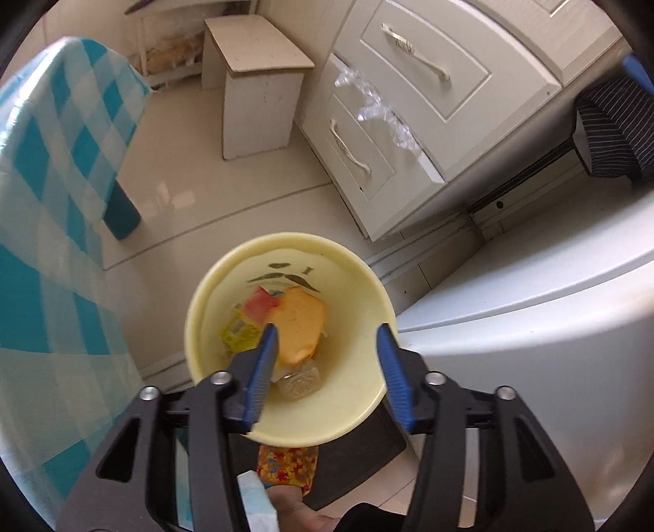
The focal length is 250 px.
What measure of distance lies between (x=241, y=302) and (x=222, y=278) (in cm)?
14.1

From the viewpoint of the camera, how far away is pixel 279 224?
1.745 feet

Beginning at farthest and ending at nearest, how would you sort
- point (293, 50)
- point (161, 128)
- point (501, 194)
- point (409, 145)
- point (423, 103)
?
1. point (501, 194)
2. point (161, 128)
3. point (293, 50)
4. point (409, 145)
5. point (423, 103)

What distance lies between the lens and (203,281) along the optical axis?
8.10 inches

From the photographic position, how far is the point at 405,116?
0.303m

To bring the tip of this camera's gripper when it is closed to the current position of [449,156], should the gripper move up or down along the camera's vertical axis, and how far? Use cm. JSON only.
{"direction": "up", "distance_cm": 17.8}

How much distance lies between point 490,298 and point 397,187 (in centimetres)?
22.0

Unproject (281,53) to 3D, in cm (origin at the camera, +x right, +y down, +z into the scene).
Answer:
(-8.8, -42.0, 36.2)

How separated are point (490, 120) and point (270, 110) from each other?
435 millimetres

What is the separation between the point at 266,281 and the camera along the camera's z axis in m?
0.357

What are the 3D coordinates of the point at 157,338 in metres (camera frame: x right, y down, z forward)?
(-0.314, 0.135, 0.380)

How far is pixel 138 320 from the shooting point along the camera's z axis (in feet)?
1.225

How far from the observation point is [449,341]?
0.773ft

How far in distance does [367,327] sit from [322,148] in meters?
0.391

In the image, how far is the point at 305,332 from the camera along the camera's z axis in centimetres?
35.0

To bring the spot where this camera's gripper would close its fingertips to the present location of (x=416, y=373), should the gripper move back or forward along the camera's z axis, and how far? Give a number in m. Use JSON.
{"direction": "back", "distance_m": 0.049}

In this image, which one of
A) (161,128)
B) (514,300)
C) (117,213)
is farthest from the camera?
(161,128)

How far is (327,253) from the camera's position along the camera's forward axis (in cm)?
27.3

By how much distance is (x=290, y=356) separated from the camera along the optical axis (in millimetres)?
330

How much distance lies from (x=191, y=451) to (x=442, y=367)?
26.2cm

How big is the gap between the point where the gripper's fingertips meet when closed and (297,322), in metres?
0.232

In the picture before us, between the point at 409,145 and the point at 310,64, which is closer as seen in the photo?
the point at 409,145

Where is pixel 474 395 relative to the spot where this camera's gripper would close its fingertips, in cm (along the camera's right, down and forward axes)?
(5.4, 1.2, -6.0)

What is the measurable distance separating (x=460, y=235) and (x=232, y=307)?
704mm

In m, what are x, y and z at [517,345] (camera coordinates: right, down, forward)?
(0.154, 0.064, 0.152)

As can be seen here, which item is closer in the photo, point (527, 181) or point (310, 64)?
point (310, 64)

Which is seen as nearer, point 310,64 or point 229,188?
point 310,64
